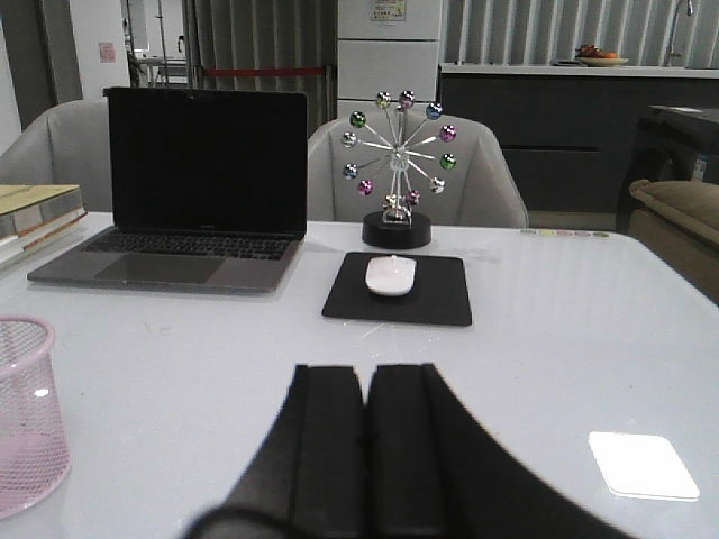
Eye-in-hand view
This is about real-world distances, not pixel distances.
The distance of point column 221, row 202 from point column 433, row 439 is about 77.7 cm.
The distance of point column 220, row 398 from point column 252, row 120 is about 46.8 cm.
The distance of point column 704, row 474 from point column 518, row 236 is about 50.6 cm.
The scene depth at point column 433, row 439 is 9.2 cm.
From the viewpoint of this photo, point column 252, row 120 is 80.2 cm away.
